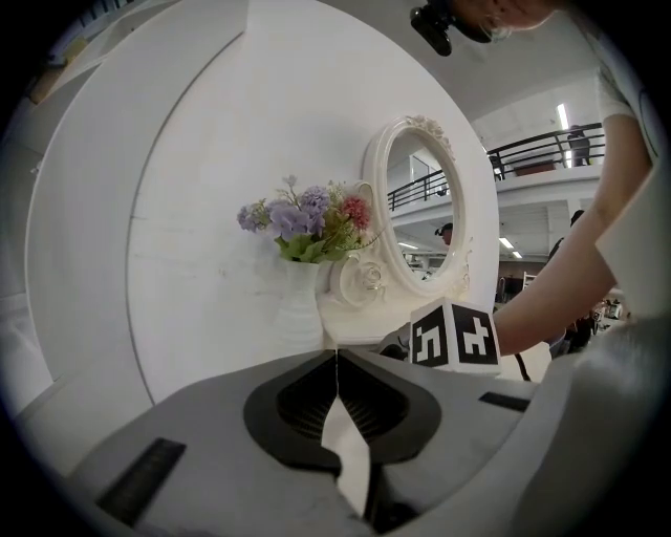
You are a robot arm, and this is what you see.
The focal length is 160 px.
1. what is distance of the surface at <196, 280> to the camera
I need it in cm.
28.0
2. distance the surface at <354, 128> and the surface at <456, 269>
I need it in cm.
63.0
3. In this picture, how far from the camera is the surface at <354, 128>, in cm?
39.1
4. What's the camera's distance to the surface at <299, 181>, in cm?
35.1
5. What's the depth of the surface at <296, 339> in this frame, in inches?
9.5
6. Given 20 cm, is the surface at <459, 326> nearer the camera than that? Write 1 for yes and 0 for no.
1
